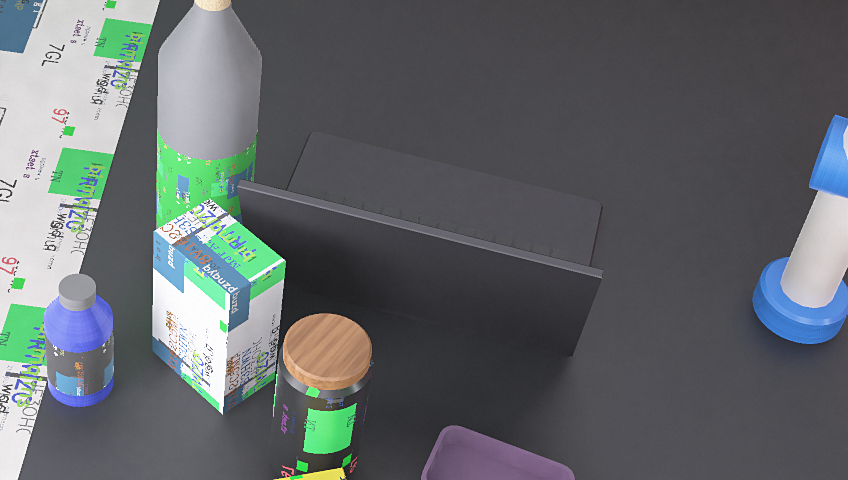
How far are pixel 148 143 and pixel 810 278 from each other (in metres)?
0.667

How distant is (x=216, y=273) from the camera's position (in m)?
1.281

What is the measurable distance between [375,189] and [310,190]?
2.58 inches

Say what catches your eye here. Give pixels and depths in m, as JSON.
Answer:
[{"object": "bottle", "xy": [79, 343], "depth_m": 1.304}, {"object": "box", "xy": [216, 304], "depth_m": 1.289}]

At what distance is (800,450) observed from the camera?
143.3 cm

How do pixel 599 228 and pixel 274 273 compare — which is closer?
pixel 274 273

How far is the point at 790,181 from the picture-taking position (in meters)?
1.689

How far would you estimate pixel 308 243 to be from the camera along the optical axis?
1.382m

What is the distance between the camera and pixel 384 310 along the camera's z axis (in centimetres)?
148.1

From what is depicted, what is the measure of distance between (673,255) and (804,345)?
0.158m

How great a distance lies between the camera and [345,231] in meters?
1.338

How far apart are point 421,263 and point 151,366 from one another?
26.1 centimetres

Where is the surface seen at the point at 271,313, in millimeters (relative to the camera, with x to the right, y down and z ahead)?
(-129, 62, 1336)

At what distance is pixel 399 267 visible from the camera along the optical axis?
1.379 meters

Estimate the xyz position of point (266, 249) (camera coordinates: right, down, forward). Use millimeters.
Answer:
(-130, 8, 1307)

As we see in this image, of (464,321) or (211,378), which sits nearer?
(211,378)

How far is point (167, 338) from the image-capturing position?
1.382m

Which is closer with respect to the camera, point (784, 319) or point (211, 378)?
point (211, 378)
